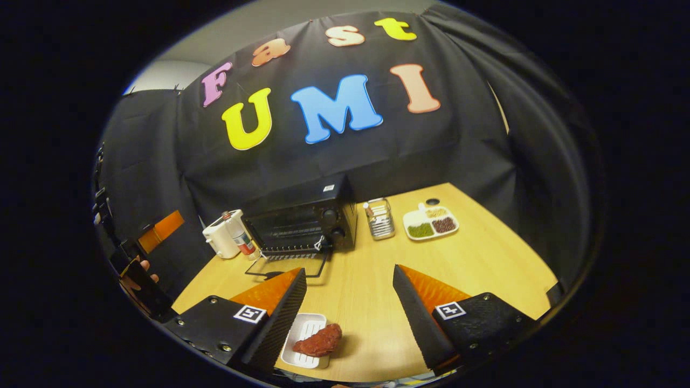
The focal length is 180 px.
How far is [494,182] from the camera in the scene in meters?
0.57

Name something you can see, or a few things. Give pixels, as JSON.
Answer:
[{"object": "food", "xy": [319, 341]}]

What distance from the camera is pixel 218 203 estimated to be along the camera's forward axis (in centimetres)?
82.4

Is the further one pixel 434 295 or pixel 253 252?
pixel 253 252

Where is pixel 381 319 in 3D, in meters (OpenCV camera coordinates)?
(0.064, 0.253, 0.234)

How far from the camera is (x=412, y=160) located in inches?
25.36

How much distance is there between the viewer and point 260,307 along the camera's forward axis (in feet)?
0.24

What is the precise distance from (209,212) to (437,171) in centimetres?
126.9

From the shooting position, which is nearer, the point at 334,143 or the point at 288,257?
the point at 288,257

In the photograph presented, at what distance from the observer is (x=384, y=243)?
46.5 cm

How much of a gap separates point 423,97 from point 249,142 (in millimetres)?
808

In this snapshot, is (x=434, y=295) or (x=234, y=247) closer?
(x=434, y=295)

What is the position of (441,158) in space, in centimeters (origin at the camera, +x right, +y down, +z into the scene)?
(39.7, -18.7, 62.3)

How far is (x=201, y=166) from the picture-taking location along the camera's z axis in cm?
72.5

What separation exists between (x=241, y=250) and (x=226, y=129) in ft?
2.29

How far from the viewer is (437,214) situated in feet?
1.61

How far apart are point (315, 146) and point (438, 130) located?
0.51m

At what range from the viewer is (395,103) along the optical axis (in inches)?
21.98
